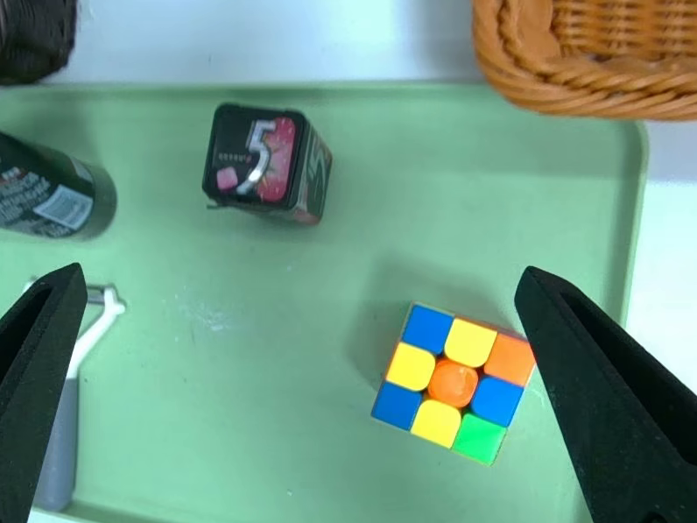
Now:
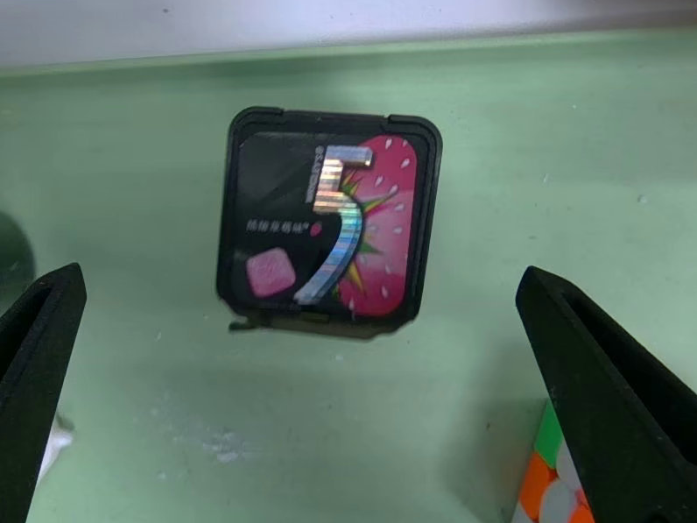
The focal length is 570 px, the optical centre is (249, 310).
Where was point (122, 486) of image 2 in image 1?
[151, 344]
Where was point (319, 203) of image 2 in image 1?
[251, 147]
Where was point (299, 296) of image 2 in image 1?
[238, 189]
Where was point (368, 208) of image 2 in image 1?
[272, 150]
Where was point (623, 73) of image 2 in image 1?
[463, 108]
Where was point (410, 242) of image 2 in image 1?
[289, 166]
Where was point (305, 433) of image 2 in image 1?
[265, 315]
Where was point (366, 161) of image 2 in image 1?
[273, 129]
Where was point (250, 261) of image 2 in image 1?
[218, 172]
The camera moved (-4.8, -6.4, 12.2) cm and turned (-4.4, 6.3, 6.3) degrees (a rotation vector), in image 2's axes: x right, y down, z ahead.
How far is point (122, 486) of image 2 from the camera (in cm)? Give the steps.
Match in image 1: (151, 344)
Lens distortion: small
Without the rotation = (151, 344) rotated by (4.4, -6.3, -6.3) degrees = (87, 315)
Shift in y = 315 - 486 = -171 px
Pixels from centre = 315 - 310 = 5 px
Depth = (focal length × move down - pixels from centre × move ahead) / shift = (570 × (-6.4) - 5 × 12.2) / (-171) = (-3648 - 61) / (-171) = -3709 / (-171) = 21.7 cm
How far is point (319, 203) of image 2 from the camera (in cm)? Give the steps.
Match in image 1: (251, 147)
Lens distortion: small
Without the rotation = (251, 147) rotated by (4.4, -6.3, -6.3) degrees = (166, 101)
Shift in x = 166 - 319 = -153 px
Pixels from centre = 166 - 249 = -83 px
Depth = (focal length × move right - pixels from centre × move ahead) / shift = (570 × (-4.8) - (-83) × 12.2) / (-153) = (-2736 - (-1012.6)) / (-153) = -1723.4 / (-153) = 11.3 cm
